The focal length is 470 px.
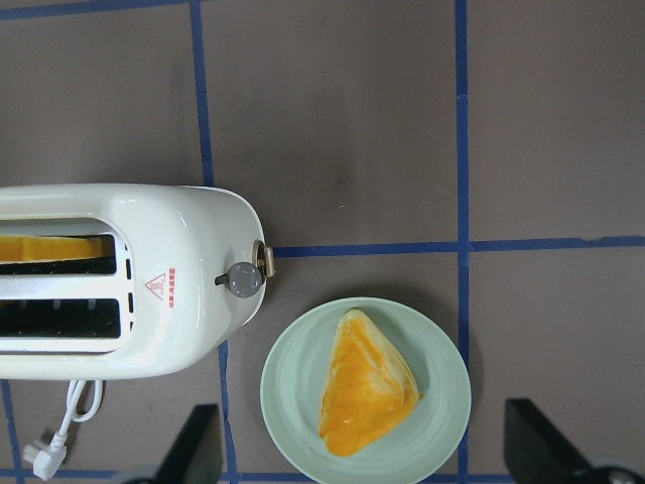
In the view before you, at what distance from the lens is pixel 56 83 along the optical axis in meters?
0.449

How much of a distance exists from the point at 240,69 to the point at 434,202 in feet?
0.713

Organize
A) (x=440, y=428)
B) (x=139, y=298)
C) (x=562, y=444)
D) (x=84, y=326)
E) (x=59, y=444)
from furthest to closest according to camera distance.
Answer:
(x=59, y=444), (x=440, y=428), (x=84, y=326), (x=139, y=298), (x=562, y=444)

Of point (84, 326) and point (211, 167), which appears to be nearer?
point (84, 326)

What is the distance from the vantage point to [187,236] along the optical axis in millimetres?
290

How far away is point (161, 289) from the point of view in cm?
29.3

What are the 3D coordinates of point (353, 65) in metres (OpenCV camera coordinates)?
(0.026, -0.160, 0.423)

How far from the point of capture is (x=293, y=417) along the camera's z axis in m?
0.470

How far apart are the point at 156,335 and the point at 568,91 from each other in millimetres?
389

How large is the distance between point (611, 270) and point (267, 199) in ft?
1.065

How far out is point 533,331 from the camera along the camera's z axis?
1.453ft

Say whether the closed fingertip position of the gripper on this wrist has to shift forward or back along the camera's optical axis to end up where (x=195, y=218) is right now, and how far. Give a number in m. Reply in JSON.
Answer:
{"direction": "forward", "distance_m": 0.141}

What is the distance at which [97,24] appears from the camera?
438 mm

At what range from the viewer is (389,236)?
442 mm

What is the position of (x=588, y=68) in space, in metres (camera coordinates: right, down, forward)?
(0.229, -0.151, 0.405)

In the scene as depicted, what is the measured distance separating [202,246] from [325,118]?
195 mm

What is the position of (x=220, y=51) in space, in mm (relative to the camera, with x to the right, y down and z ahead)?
(-96, -175, 431)

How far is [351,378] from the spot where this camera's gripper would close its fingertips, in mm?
265

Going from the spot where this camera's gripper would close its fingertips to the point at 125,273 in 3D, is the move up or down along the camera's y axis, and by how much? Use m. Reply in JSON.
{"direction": "up", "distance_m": 0.037}

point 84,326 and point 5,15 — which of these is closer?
point 84,326

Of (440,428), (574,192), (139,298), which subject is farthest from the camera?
(440,428)

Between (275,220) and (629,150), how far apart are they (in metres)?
0.324

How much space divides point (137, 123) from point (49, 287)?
0.202 metres

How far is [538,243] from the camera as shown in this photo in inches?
16.96

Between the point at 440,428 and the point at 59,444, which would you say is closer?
the point at 440,428

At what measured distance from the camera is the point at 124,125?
44.9 centimetres

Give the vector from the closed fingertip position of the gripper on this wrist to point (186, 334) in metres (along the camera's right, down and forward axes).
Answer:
(-0.099, 0.001, 0.136)
